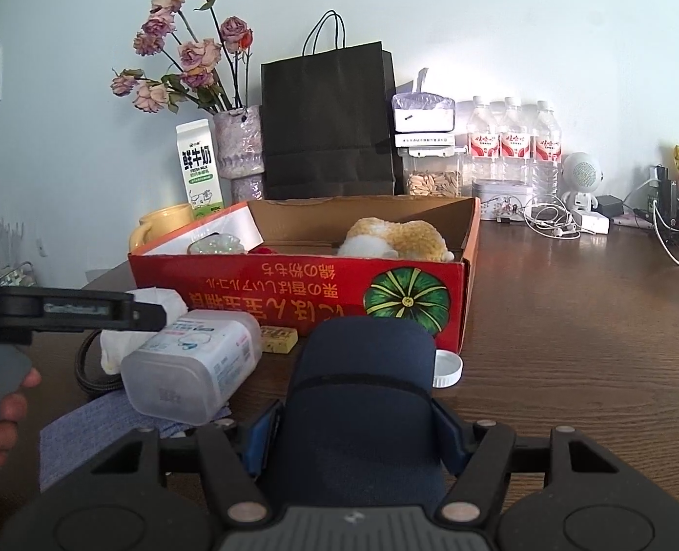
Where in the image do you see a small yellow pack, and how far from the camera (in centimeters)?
[279, 336], 27.3 centimeters

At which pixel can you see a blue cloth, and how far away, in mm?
(92, 431), 182 mm

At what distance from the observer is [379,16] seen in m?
0.61

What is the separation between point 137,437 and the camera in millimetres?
74

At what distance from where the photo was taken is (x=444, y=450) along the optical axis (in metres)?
0.10

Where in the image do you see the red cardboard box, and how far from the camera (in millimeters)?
(306, 295), 266 millimeters

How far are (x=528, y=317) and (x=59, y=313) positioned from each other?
1.102 feet

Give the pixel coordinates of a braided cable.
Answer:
(87, 373)

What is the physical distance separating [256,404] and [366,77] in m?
0.57

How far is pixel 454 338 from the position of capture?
236 mm

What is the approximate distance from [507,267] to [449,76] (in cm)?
45.7

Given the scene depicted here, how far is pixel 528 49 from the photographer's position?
0.55 meters

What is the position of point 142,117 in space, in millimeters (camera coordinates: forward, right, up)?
(879, -570, 478)

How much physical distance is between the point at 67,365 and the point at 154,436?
0.31m

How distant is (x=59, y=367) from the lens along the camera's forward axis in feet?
0.93

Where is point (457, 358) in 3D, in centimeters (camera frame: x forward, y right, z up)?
(22.5, 7.7, -5.3)

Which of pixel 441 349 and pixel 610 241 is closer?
pixel 441 349

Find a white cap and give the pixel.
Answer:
(447,368)

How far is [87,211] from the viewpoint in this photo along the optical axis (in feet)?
3.60

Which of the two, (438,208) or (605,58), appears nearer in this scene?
(438,208)

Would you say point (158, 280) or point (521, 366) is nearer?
point (521, 366)

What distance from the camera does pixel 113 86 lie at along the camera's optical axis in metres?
0.62

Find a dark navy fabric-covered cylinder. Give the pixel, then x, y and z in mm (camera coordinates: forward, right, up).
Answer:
(362,383), at (125, 8, -38)
